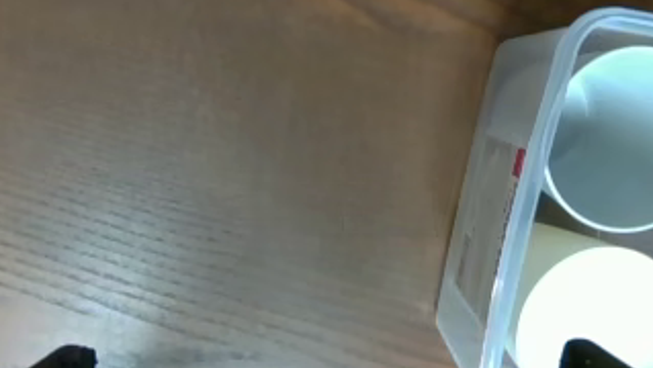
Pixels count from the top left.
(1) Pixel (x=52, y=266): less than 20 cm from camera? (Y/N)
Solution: N
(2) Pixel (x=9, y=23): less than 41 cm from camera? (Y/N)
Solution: Y
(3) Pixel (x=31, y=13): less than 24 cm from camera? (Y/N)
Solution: N
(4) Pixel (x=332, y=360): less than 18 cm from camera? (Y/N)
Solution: N
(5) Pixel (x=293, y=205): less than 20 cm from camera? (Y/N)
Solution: N
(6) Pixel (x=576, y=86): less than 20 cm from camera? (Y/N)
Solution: N
